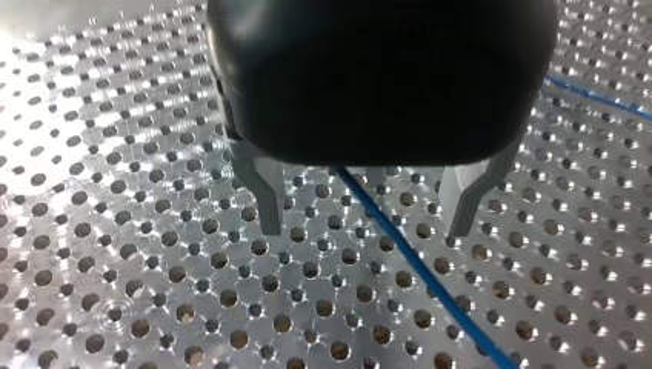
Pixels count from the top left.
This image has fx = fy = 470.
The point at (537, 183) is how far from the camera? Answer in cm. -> About 24.7 centimetres.
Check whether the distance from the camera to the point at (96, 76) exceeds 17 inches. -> No.
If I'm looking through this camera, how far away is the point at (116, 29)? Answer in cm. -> About 31.3 centimetres.
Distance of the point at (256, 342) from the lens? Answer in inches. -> About 8.2 inches.
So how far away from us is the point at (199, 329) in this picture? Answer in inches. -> About 8.3 inches.
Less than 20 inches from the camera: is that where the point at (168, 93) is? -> Yes.
